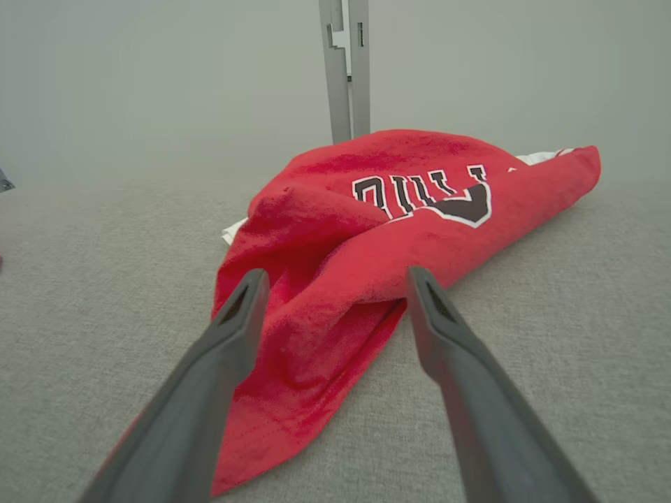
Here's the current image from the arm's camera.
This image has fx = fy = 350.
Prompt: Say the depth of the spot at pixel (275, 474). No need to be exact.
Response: around 152 mm

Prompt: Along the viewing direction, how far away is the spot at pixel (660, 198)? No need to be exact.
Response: around 319 mm

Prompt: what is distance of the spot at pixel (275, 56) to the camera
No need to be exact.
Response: around 623 mm

